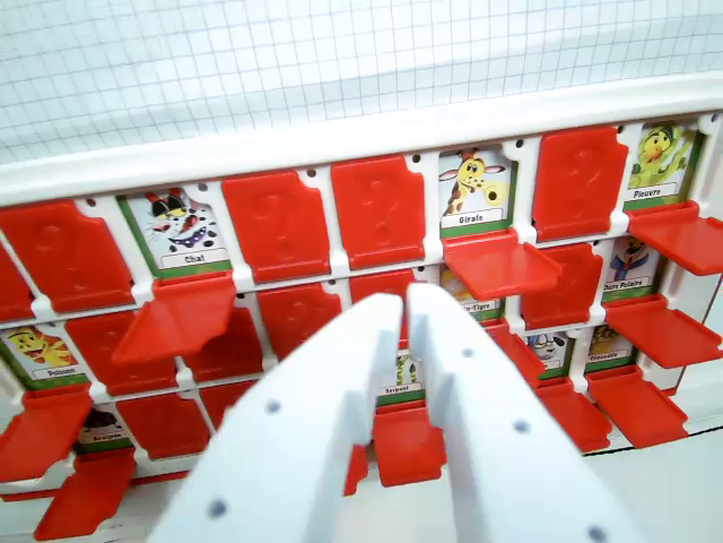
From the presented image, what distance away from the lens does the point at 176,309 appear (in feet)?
0.388

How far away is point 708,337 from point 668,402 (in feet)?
0.135

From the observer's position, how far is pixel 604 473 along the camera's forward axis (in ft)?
0.628

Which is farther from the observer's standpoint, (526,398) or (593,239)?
(593,239)

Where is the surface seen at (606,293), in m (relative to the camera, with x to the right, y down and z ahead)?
(0.098, 0.015, 0.158)

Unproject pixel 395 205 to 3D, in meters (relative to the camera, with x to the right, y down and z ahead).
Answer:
(0.010, -0.016, 0.120)

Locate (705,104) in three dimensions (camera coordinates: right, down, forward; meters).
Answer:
(0.102, -0.045, 0.115)

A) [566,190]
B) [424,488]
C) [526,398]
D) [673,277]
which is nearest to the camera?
[526,398]

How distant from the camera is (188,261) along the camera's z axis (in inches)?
5.13

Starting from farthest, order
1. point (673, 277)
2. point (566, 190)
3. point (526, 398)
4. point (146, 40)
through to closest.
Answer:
point (673, 277) → point (566, 190) → point (146, 40) → point (526, 398)

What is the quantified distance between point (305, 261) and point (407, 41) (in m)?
0.070

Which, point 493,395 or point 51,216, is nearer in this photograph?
point 493,395

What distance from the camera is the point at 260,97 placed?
0.104 m

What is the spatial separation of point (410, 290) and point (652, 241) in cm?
7.6

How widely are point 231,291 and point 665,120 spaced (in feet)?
0.489

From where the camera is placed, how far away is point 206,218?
0.124 m

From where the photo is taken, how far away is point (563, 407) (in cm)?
16.4

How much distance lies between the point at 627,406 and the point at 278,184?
16.4 cm

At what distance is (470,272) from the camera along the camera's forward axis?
0.112 metres

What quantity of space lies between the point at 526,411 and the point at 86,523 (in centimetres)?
16.7

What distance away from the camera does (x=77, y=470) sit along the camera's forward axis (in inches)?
6.42

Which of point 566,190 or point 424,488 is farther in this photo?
point 424,488

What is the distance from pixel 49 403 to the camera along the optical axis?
0.469ft
